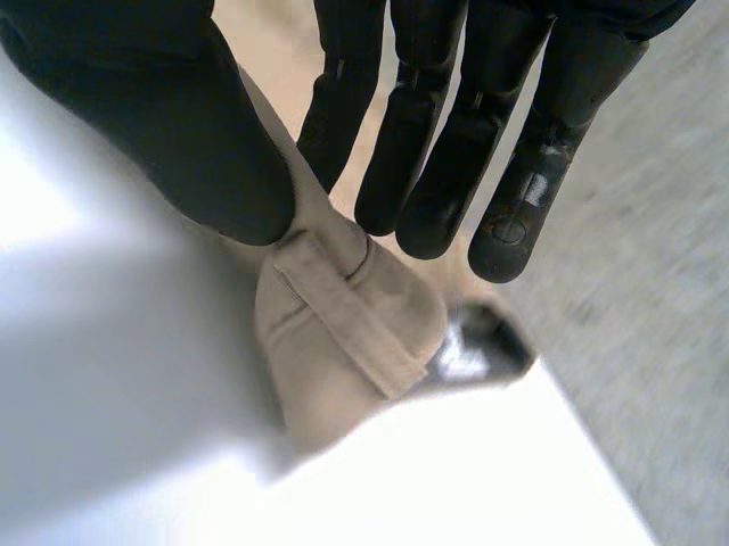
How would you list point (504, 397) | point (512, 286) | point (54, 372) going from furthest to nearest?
point (512, 286) > point (504, 397) > point (54, 372)

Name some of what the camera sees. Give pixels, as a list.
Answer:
- small dark label (473,346)

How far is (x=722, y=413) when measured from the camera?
44.7 cm

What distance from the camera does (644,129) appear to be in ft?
1.591

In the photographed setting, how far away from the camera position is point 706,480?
45.3 cm

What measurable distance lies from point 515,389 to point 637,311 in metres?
0.173

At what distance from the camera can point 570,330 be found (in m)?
0.522

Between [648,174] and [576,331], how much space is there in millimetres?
189

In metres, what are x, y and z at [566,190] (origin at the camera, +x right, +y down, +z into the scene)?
(0.242, -0.093, 0.525)

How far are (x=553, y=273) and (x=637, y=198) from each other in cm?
12.0

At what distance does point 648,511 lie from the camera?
47.8 centimetres

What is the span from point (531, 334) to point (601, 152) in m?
0.226

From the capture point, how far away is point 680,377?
1.528 feet

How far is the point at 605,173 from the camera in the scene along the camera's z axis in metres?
0.504

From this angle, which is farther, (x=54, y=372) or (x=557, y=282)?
(x=557, y=282)

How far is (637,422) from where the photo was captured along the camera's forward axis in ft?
1.592

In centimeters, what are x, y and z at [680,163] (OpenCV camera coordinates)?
(33.7, -11.2, 46.7)

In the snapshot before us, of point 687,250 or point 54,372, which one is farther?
point 687,250
